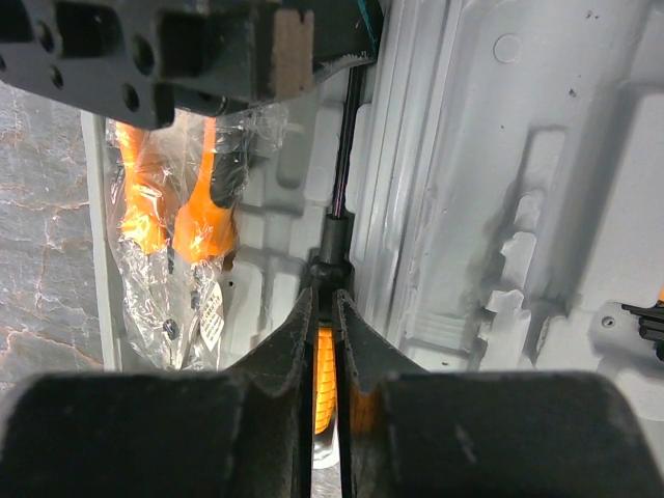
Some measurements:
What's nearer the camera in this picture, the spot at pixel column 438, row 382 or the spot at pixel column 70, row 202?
the spot at pixel column 438, row 382

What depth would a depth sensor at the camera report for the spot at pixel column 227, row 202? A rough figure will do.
approx. 6 inches

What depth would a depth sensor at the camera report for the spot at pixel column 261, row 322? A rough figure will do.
approx. 7 inches

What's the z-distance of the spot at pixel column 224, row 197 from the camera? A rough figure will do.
approx. 6 inches

